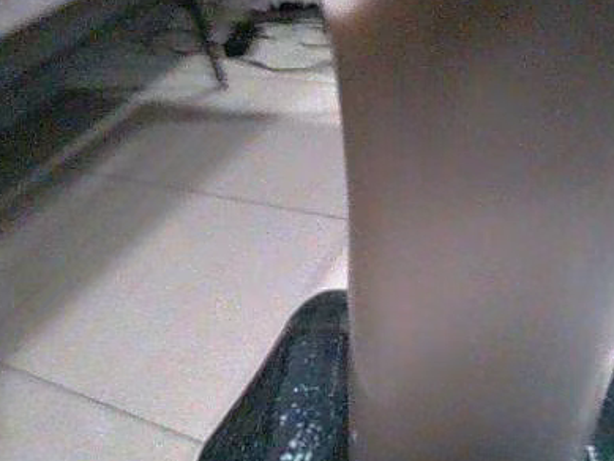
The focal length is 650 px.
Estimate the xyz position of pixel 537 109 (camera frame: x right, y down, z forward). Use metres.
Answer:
(0.017, -0.009, 0.047)

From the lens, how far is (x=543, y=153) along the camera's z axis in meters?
0.05

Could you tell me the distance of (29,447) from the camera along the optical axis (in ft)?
3.08

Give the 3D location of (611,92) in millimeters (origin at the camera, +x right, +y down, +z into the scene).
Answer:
(22, -10, 46)

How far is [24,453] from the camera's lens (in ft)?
3.06

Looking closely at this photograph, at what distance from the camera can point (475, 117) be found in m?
0.05

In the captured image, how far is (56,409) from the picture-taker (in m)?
0.98

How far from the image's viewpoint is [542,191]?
0.05 meters

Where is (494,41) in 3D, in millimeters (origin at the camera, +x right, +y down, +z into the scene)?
(14, -14, 46)

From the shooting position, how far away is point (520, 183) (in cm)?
5.0

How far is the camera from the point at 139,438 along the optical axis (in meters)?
0.92

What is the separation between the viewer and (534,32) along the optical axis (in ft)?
0.14
